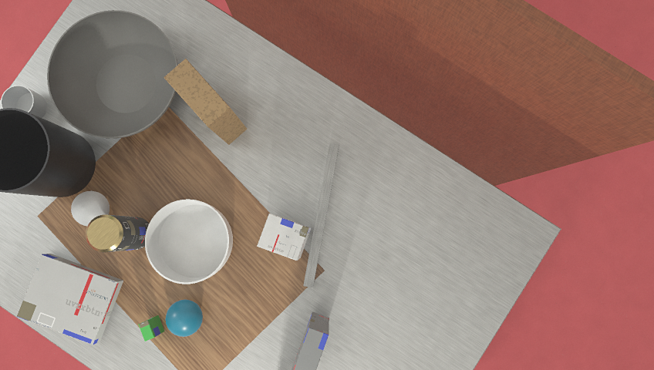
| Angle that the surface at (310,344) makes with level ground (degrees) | 0° |
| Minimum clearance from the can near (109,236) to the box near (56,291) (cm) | 5 centimetres |
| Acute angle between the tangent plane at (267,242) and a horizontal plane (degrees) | 0° |
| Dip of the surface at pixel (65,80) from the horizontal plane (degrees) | 50° |
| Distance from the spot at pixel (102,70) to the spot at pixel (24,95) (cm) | 14 centimetres |
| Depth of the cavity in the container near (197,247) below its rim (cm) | 5 centimetres |
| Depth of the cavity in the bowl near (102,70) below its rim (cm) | 6 centimetres |
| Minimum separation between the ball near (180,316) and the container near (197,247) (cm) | 3 centimetres |
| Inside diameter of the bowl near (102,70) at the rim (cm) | 20 centimetres |
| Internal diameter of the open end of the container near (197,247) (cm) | 13 centimetres |
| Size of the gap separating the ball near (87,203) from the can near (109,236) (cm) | 2 centimetres |
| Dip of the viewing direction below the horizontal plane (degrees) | 85° |
